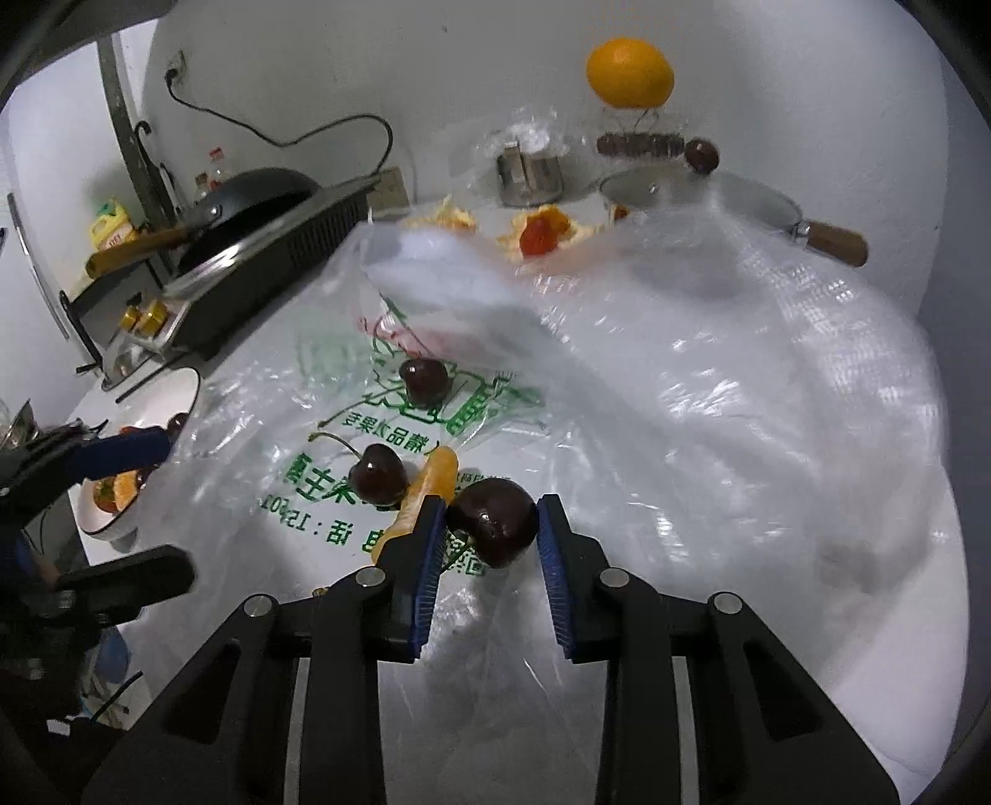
Suppose the camera sits at the origin with axes x right, y down, z forward. Where, in m, is the dark cherry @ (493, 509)?
(0.001, 0.031, 0.110)

